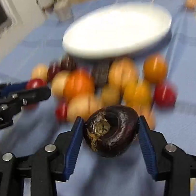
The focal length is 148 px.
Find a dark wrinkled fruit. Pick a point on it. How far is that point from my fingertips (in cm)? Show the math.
Where the fingertips would meet: at (110, 124), depth ≈ 12.9 cm
Dark wrinkled fruit: at (111, 131), depth ≈ 10.6 cm
Ahead = object depth − fingertip depth = 10.6 − 12.9 = -2.3 cm
Right of the fingertips ≈ 0.0 cm
Down from the fingertips ≈ -0.1 cm
Distance = √(ahead² + right² + down²) = √((-2.3)² + 0.0² + (-0.1)²) = 2.3 cm
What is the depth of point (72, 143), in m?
0.082
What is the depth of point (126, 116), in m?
0.110
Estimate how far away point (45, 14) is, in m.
1.431
